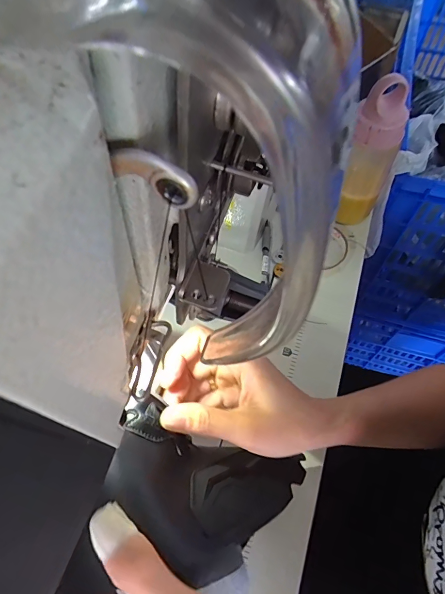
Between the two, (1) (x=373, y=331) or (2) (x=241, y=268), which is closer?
(2) (x=241, y=268)

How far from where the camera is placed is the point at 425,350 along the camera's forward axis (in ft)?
3.11

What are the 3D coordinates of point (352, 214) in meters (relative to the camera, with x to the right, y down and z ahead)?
(0.184, -0.117, 0.528)

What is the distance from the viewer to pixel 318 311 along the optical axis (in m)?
0.49

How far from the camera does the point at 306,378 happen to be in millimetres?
453

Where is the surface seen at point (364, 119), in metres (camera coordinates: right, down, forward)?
(0.157, -0.196, 0.411)

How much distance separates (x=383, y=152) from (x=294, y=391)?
0.31 metres

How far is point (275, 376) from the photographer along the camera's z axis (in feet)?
0.91

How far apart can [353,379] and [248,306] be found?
1.710ft

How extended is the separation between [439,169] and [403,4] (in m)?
1.53

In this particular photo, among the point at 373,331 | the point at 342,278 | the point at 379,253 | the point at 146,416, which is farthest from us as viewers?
the point at 373,331

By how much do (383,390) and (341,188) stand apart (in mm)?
268

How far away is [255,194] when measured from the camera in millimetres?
444

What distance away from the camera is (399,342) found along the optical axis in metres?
0.94

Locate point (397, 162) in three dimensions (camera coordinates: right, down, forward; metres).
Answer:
(0.247, -0.189, 0.524)

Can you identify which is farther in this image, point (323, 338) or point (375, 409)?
point (323, 338)

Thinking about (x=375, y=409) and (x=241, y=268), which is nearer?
(x=375, y=409)

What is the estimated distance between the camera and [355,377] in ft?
2.03

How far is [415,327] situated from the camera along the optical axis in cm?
85.2

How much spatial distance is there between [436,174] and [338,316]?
28.3 cm

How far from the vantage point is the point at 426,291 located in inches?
29.02

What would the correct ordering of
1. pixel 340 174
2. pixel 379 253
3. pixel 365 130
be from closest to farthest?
pixel 365 130 → pixel 340 174 → pixel 379 253

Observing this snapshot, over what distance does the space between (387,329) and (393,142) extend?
1.928ft
